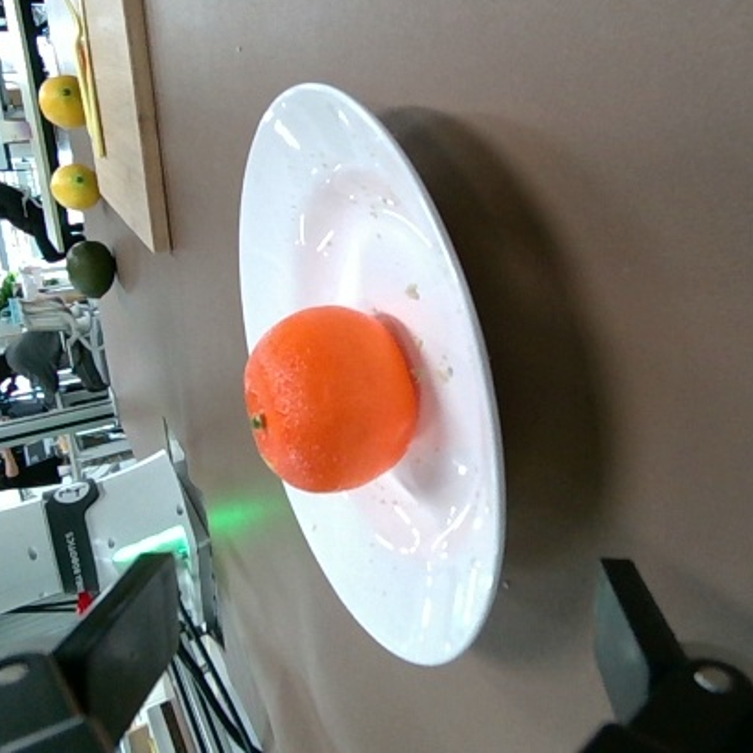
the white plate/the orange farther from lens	the white plate
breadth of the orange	66 millimeters
